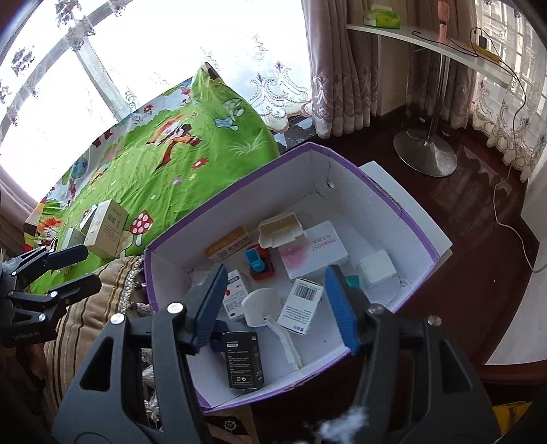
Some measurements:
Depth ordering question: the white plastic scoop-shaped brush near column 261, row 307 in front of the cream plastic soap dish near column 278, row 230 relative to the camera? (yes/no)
yes
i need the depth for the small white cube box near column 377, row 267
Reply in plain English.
Relative to the camera, the small white cube box near column 377, row 267 sits at a depth of 25.6 cm.
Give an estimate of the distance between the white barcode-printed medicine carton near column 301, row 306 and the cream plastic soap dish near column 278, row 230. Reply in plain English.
Going straight from the white barcode-printed medicine carton near column 301, row 306 to the cream plastic soap dish near column 278, row 230 covers 11.6 cm.
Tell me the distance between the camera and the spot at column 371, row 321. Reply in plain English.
The camera's distance to the spot at column 371, row 321 comes out to 6.7 cm.
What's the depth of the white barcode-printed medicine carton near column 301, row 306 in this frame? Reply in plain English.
From the viewpoint of this photo, the white barcode-printed medicine carton near column 301, row 306 is 24.7 cm away.
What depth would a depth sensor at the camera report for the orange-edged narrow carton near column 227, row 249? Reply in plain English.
The distance from the camera to the orange-edged narrow carton near column 227, row 249 is 33.8 cm.
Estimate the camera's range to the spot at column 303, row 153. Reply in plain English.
Along the camera's viewing axis, the spot at column 303, row 153 is 30.6 cm out.
